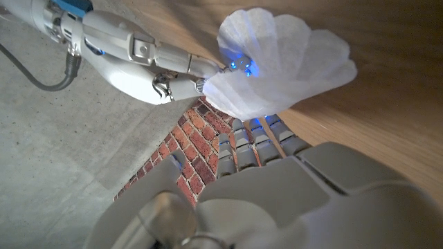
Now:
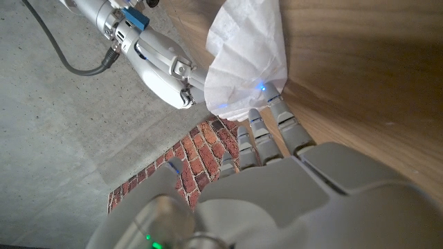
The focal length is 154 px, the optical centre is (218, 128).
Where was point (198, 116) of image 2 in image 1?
[183, 105]
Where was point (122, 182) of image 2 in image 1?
[123, 184]
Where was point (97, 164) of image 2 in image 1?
[93, 174]
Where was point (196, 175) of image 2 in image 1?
[191, 161]
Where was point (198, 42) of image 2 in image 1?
[163, 32]
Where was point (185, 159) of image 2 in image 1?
[178, 148]
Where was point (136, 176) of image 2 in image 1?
[136, 175]
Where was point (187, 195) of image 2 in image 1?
[187, 180]
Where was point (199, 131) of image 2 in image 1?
[187, 119]
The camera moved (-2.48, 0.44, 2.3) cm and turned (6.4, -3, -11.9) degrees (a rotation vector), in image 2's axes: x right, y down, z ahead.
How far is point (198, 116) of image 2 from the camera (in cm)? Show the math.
Same point in image 1: (183, 105)
Lens distortion: small
Corrected for the turn = (183, 105) rotated by (-6.4, 3, 11.9) degrees = (195, 117)
Disparity in x = 195 − 198 = -3 px, too small to triangulate
Estimated depth ≈ 103.6 cm
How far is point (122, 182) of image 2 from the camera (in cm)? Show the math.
Same point in image 1: (123, 184)
Lens distortion: small, but non-square pixels can throw off triangulation
Estimated depth ≈ 105.5 cm
